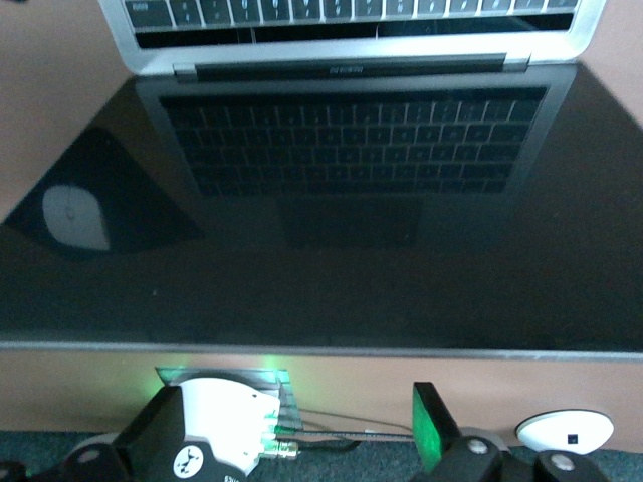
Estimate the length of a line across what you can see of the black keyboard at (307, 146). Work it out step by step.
True span: about 17.3 cm
Endpoints: (183, 150), (524, 140)
Span in the image = sqrt((524 - 183)^2 + (150 - 140)^2) = 341 px
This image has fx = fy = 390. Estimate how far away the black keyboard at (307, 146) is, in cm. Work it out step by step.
Depth = focal length * true span / span in the image = 390 * 17.3 / 341 = 19.8 cm
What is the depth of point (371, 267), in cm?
14.2
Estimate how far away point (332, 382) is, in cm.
56.5
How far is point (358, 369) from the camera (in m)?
0.535
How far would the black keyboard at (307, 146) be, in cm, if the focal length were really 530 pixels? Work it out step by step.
Depth = focal length * true span / span in the image = 530 * 17.3 / 341 = 26.9 cm
